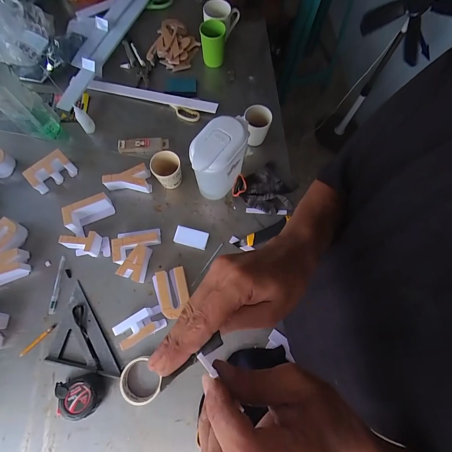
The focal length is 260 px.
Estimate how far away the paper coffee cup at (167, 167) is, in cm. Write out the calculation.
Endpoints: (166, 150), (166, 188)
Actual span ≈ 10.1 cm
Span in pixels = 188 − 150 = 38 px
Depth = focal length × actual span ÷ span in pixels = 260 × 10.1 ÷ 38 = 69.1 cm
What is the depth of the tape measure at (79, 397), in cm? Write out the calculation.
Endpoints: (54, 392), (104, 392)
Actual span ≈ 10.7 cm
Span in pixels = 104 − 54 = 50 px
Depth = focal length × actual span ÷ span in pixels = 260 × 10.7 ÷ 50 = 55.6 cm
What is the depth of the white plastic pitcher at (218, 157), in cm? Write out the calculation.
Endpoints: (226, 115), (205, 197)
Actual span ≈ 20.8 cm
Span in pixels = √((226 − 205)² + (197 − 115)²) = 85 px
Depth = focal length × actual span ÷ span in pixels = 260 × 20.8 ÷ 85 = 63.6 cm
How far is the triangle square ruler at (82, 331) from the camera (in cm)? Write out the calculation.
Endpoints: (79, 281), (47, 361)
Actual span ≈ 20.0 cm
Span in pixels = √((79 − 47)² + (361 − 281)²) = 86 px
Depth = focal length × actual span ÷ span in pixels = 260 × 20.0 ÷ 86 = 60.5 cm
